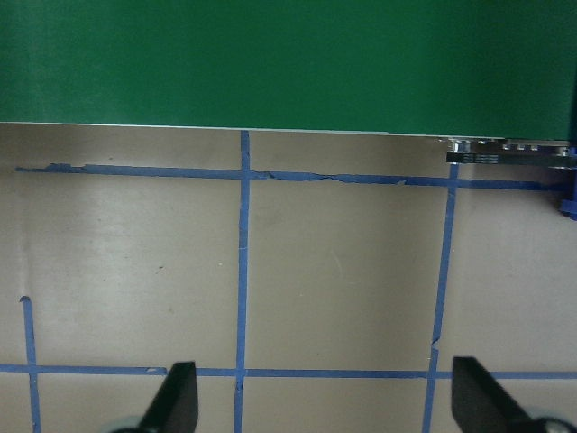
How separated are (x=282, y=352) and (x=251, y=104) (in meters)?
0.294

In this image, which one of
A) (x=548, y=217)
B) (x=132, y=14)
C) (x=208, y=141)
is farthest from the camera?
(x=548, y=217)

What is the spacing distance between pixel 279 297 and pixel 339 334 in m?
0.086

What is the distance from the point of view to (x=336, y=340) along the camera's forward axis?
1.653 feet

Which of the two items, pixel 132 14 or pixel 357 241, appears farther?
pixel 357 241

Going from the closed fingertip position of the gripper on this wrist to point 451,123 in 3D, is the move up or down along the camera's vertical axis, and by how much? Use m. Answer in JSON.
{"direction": "up", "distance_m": 0.146}

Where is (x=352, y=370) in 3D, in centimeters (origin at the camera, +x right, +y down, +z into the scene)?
(7.2, 19.2, 51.1)

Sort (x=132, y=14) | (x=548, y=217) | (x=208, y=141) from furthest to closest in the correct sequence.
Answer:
(x=548, y=217)
(x=208, y=141)
(x=132, y=14)

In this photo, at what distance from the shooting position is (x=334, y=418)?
52.0 cm

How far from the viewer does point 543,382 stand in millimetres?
527

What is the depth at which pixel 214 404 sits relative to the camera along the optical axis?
0.509 meters

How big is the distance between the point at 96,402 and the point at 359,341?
32.7 cm

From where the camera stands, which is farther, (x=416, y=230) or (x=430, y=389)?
(x=430, y=389)

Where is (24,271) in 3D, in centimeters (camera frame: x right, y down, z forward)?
(-30.5, 6.5, 47.1)

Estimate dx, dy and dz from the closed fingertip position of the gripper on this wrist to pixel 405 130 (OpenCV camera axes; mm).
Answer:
(95, -139, 236)

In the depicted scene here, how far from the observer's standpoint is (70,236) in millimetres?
467

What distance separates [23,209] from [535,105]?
1.782ft

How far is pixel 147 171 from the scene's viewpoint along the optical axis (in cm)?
46.0

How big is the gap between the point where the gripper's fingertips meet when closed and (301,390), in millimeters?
386

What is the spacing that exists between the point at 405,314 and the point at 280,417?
0.200 metres

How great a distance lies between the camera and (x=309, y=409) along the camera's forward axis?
0.517 m

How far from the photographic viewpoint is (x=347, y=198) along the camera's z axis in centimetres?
47.6

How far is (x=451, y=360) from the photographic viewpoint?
0.516 metres

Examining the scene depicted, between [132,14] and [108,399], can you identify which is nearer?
[132,14]

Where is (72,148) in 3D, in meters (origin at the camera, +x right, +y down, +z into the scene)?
(-0.240, -0.071, 0.451)

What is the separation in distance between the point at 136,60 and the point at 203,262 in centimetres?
22.4

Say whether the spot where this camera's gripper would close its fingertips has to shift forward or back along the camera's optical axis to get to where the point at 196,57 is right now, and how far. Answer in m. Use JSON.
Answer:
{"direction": "forward", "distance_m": 0.219}
